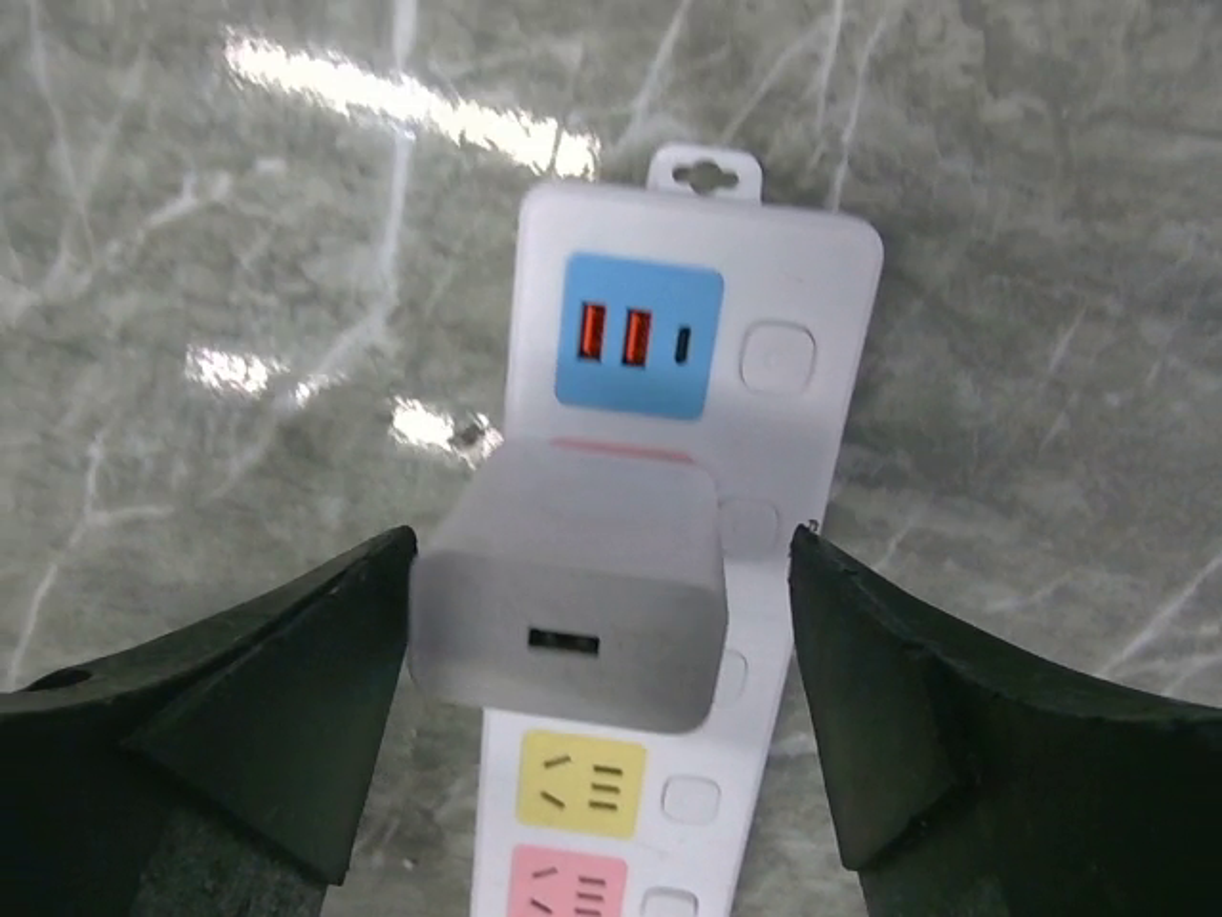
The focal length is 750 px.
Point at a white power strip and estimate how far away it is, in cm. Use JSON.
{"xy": [604, 822], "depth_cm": 21.2}
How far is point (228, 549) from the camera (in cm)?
22.5
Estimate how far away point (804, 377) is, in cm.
16.6
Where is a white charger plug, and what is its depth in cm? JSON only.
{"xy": [569, 581], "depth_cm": 12.3}
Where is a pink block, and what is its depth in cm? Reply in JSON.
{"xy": [558, 883], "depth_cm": 22.0}
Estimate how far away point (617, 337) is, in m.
0.166
